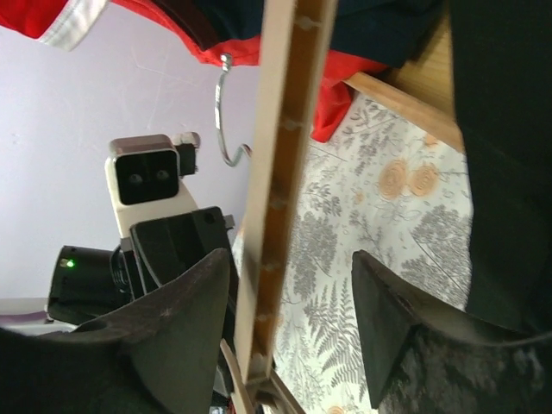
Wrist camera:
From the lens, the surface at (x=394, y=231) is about 13.0 inches away.
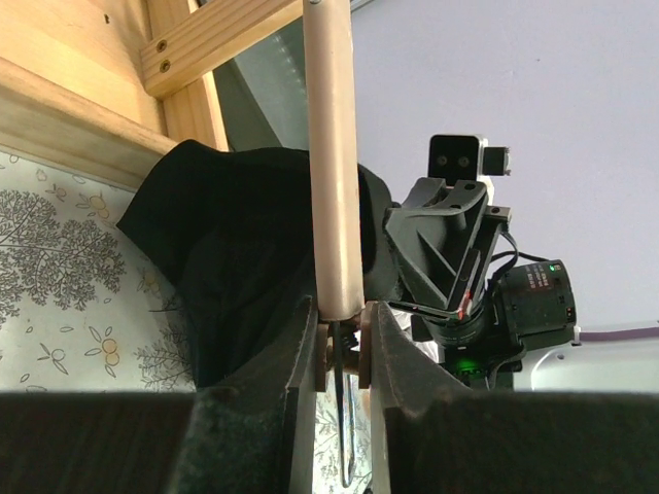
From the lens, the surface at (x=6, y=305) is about 9.0 inches away.
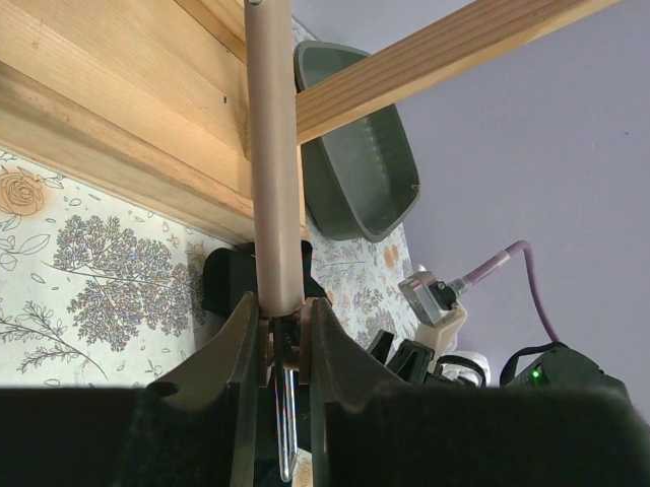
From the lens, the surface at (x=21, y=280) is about 9.0 inches away.
